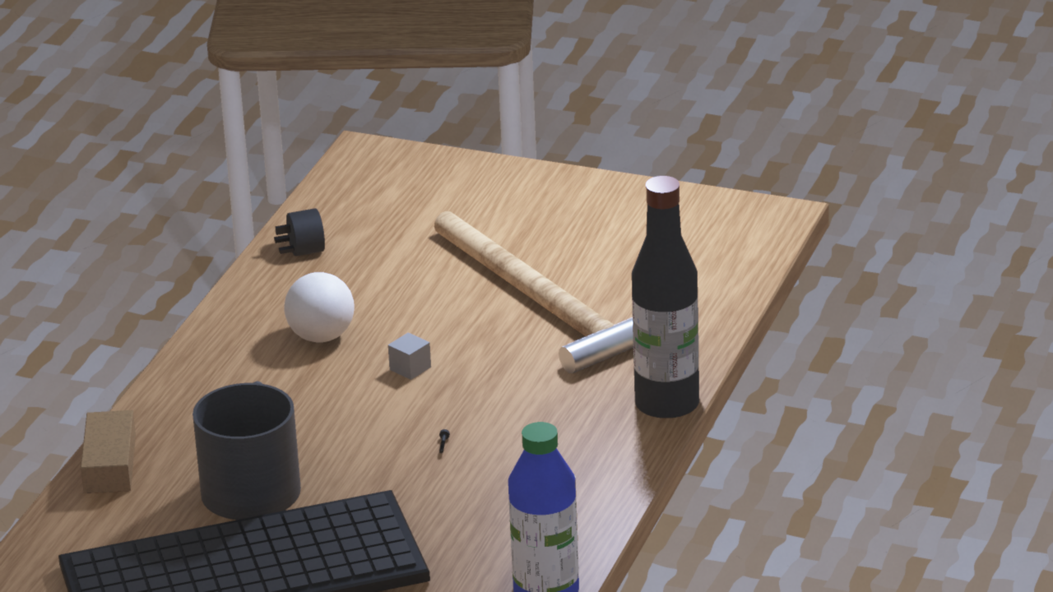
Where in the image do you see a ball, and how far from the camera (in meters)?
[318, 307], 3.421 meters

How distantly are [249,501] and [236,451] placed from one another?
5.3 cm

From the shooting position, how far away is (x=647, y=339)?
129.55 inches

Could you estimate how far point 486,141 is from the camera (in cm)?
559.9

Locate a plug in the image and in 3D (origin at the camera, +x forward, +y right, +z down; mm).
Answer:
[302, 233], at (3577, -221, -62)

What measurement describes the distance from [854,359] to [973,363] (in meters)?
0.164

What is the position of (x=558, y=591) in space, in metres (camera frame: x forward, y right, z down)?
(3.082, 0.027, 0.252)

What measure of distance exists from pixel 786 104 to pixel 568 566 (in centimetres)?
266.5

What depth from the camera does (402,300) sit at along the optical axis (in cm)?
352.3

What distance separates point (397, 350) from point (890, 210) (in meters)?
2.093

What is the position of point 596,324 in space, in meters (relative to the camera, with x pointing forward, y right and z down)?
(3.428, 0.066, 0.027)

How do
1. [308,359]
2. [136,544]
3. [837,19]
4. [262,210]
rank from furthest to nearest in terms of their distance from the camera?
[837,19] → [262,210] → [308,359] → [136,544]

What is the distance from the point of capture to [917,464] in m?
4.804

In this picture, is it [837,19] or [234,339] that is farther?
[837,19]

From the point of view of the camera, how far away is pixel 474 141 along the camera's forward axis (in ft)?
18.374

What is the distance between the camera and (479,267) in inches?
140.57

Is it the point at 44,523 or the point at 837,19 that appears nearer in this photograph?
the point at 44,523

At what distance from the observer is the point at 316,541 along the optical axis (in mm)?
3160

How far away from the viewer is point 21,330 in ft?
16.986
